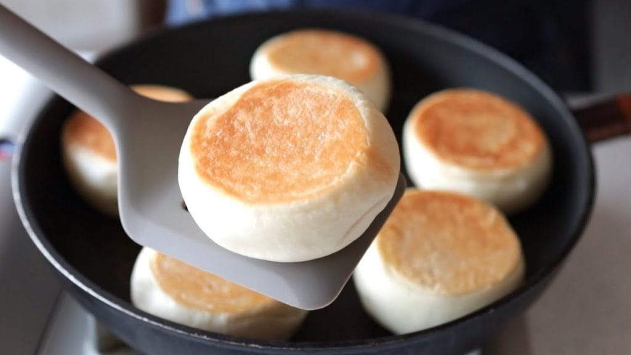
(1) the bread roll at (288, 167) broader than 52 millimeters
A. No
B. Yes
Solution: B
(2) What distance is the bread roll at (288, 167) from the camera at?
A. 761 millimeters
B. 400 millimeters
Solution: B
